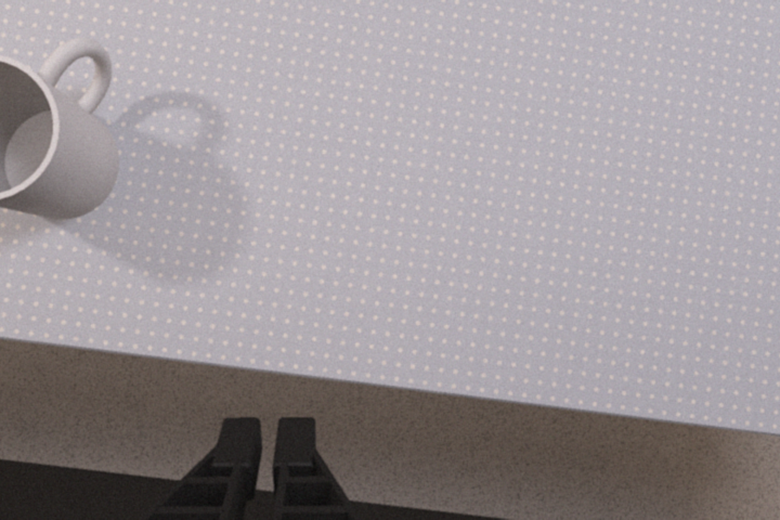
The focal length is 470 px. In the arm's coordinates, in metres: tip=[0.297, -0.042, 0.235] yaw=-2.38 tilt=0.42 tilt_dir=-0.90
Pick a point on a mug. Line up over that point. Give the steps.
Mug: at (10, 133)
Spot straight below the gripper: (293, 339)
Offset right in the image ≈ -0.189 m
Offset up in the image ≈ 0.141 m
Image right, in the arm's axes = (cos(yaw), sin(yaw)) = (cos(-2.38), sin(-2.38)) = (-0.724, -0.690)
Image up, in the arm's axes = (-sin(yaw), cos(yaw)) = (0.690, -0.724)
Move = offset right × image right + offset up × image up = -0.189 × (-0.724, -0.690) + 0.141 × (0.690, -0.724) = (0.234, 0.028) m
Target = tip + move = (0.297, -0.042) + (0.234, 0.028) = (0.531, -0.014) m
Length of the move = √(0.234² + 0.028²) = 0.236 m
Already lined up (within 0.02 m)? 0.236 ≥ 0.02, so no
